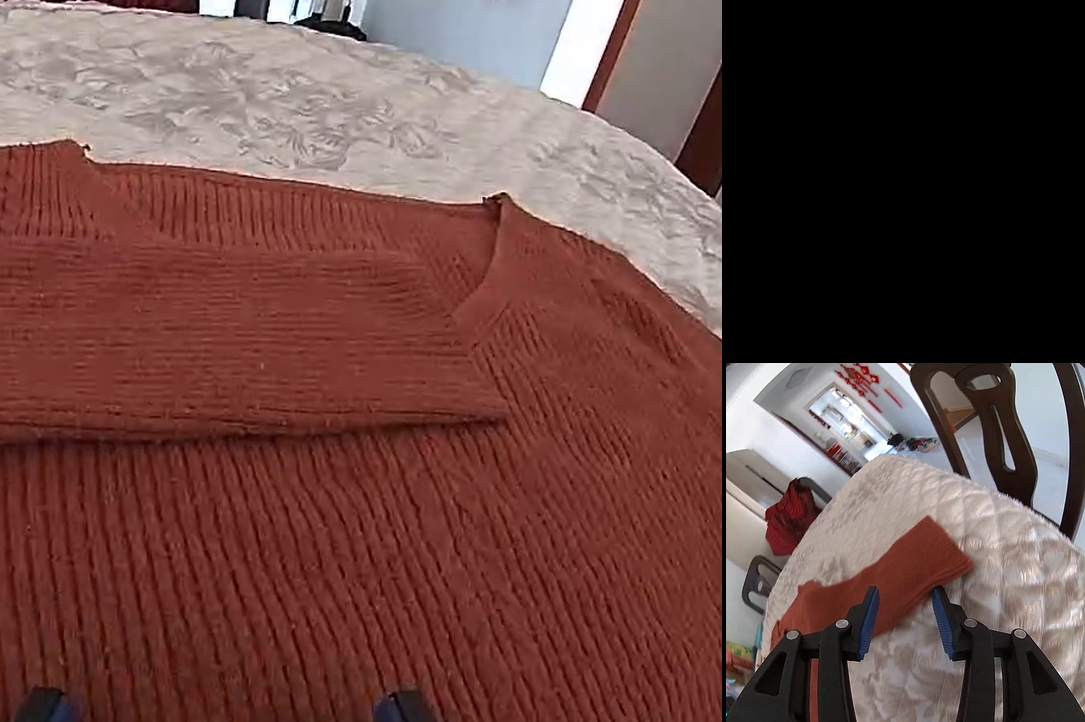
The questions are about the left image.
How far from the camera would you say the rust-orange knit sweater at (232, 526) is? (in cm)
approximately 13.8 centimeters
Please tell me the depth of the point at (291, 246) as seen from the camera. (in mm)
approximately 239 millimeters
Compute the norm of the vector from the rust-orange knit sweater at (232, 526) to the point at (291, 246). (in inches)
approximately 4.8 inches
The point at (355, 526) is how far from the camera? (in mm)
approximately 147 millimeters
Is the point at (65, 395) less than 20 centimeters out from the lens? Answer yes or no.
yes
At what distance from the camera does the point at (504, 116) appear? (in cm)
approximately 50.0 centimeters
